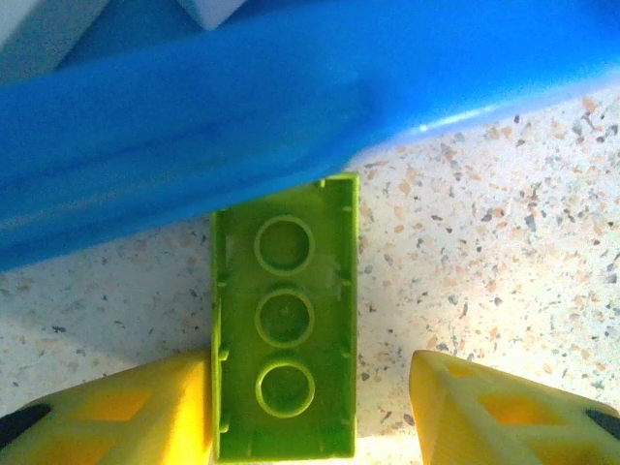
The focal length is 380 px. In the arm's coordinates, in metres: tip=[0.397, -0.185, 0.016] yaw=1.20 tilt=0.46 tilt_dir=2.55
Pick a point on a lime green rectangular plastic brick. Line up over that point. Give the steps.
Lime green rectangular plastic brick: at (285, 246)
Spot straight below the gripper: (315, 370)
Error right in the image ~ -0.008 m
Error up in the image ~ 0.030 m
Image right, in the arm's axes = (cos(yaw), sin(yaw)) = (cos(1.20), sin(1.20)) = (0.362, 0.932)
Image up, in the arm's axes = (-sin(yaw), cos(yaw)) = (-0.932, 0.362)
Move = error right * image right + error up * image up = -0.008 * (0.362, 0.932) + 0.030 * (-0.932, 0.362) = (-0.031, 0.003) m
New position = tip + move = (0.397, -0.185) + (-0.031, 0.003) = (0.366, -0.182) m
Distance to move = sqrt((-0.031)**2 + 0.003**2) = 0.031 m
Lined up to begin with (within 0.02 m)? 0.031 >= 0.02, so no
